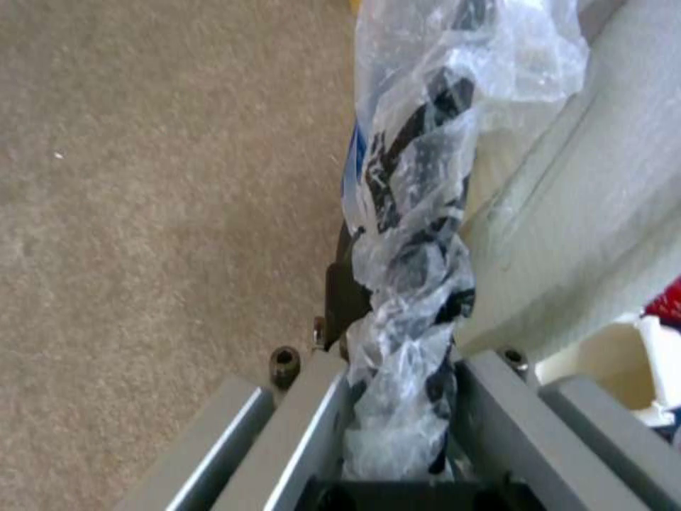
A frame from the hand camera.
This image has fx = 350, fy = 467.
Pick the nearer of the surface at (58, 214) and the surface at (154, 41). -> The surface at (58, 214)
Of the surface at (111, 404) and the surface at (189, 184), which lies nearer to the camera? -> The surface at (111, 404)
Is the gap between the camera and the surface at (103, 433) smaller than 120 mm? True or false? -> False
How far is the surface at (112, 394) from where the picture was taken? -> 273 mm
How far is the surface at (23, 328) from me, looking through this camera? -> 272 mm
